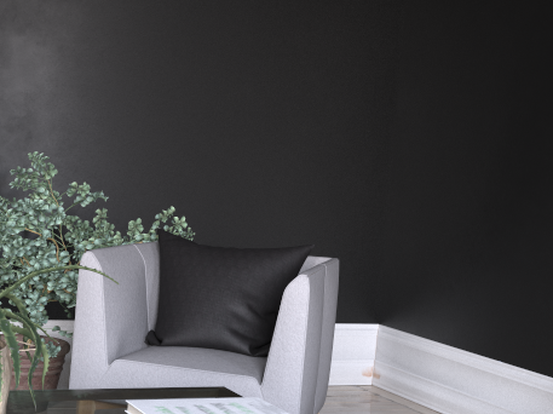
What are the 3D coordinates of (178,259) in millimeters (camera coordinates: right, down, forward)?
(-358, 191, 3932)

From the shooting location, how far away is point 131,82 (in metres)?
5.19

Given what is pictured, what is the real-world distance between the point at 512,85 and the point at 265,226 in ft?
4.78

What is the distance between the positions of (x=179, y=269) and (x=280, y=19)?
2.06 m

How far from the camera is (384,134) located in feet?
19.2

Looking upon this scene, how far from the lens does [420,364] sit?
553 cm

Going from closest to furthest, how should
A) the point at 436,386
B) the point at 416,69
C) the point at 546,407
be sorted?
the point at 546,407
the point at 436,386
the point at 416,69

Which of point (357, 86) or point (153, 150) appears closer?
point (153, 150)

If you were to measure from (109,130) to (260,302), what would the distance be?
1685mm

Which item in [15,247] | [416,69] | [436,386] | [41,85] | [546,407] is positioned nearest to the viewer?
[15,247]

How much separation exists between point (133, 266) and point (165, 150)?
1542 millimetres

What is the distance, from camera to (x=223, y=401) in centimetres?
231

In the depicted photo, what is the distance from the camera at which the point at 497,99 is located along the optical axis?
5.11 meters

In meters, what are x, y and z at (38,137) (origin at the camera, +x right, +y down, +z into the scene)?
(-1.11, -0.33, 5.01)

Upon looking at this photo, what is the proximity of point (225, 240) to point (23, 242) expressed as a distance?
1543 mm

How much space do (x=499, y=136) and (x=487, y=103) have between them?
0.64ft

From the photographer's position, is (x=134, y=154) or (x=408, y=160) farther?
(x=408, y=160)

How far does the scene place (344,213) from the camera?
5785mm

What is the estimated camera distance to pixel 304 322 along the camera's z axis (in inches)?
135

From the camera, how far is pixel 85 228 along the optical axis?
4803 millimetres

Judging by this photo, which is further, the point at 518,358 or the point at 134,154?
the point at 134,154

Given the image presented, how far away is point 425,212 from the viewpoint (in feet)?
18.4

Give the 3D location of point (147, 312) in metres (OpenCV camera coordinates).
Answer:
(-0.47, 0.39, 3.94)
